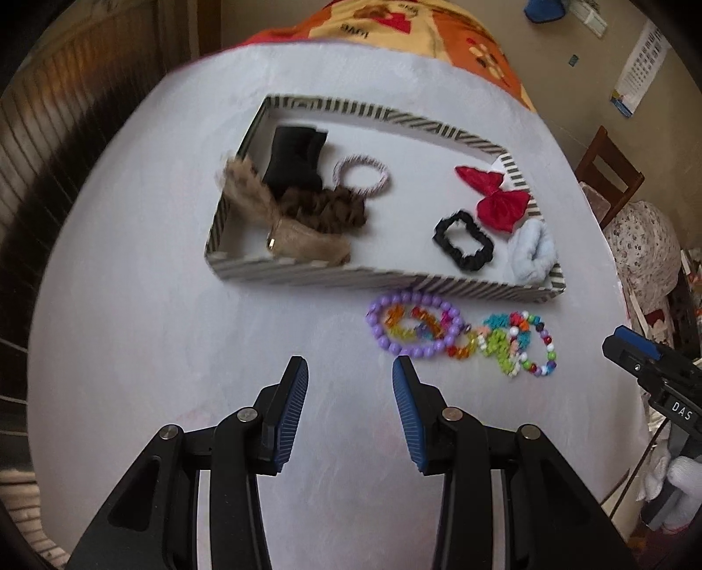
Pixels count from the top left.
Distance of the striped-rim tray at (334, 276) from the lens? 184 millimetres
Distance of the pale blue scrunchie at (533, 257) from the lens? 222 millimetres
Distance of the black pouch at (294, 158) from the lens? 200 millimetres
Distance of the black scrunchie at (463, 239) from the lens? 250 millimetres
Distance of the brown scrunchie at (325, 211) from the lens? 203 millimetres
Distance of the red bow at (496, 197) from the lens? 269 millimetres
